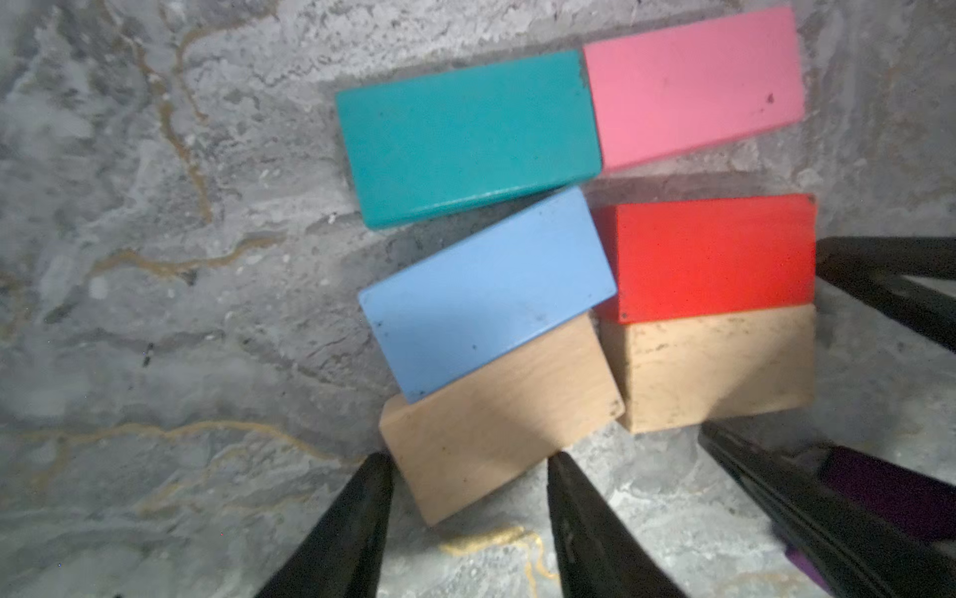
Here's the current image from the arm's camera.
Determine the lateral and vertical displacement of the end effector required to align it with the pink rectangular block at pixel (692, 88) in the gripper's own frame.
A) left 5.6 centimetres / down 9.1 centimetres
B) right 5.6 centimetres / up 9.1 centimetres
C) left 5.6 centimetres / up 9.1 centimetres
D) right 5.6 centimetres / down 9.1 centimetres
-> B)
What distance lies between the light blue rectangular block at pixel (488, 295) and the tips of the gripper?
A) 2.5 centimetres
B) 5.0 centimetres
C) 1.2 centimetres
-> B)
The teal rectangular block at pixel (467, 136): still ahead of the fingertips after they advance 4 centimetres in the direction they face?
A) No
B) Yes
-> A)
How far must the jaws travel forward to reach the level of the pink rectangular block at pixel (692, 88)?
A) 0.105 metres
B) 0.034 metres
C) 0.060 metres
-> B)
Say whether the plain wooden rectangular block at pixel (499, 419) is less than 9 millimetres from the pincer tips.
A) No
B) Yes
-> A)
